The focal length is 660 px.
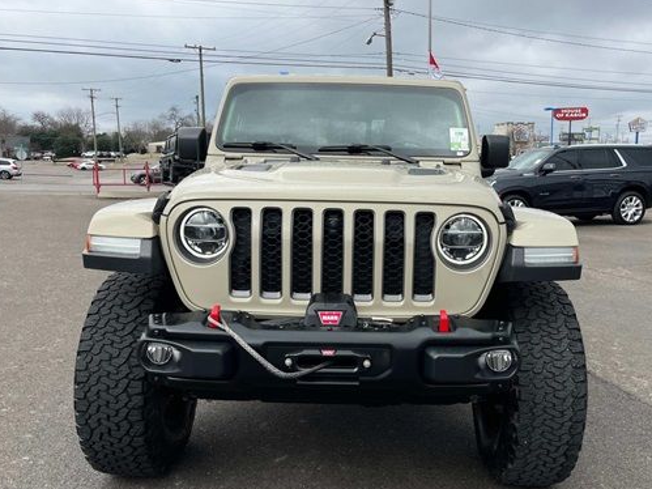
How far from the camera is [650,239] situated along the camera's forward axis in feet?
40.3

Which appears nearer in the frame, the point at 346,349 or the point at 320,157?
the point at 346,349

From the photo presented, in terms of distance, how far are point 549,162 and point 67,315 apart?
35.0 ft

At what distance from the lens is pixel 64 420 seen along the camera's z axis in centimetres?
380

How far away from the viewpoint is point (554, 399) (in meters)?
2.66

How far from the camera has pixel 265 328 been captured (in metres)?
2.49

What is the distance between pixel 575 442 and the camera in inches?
107

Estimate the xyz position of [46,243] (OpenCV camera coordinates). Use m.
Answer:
(-4.58, 0.00, 11.03)

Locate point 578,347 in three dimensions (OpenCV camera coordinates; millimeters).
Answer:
(1074, 436, 2726)

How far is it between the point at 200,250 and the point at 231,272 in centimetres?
16

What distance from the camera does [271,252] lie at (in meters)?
2.67

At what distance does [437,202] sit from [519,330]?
0.67 m

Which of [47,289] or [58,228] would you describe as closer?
[47,289]

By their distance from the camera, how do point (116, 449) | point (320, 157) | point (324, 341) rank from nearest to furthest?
point (324, 341) → point (116, 449) → point (320, 157)

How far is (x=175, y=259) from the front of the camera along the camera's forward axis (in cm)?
272

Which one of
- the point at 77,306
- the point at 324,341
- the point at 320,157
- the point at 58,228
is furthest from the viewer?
the point at 58,228

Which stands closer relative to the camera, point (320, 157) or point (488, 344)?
point (488, 344)

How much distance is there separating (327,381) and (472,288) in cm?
72

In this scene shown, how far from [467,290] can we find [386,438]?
4.18 feet

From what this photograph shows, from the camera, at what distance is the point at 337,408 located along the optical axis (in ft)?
13.1

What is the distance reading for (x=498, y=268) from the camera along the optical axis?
8.84 feet

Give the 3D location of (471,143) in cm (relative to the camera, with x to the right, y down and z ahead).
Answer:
(88, -62, 396)

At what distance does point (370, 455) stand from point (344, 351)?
1.18 metres
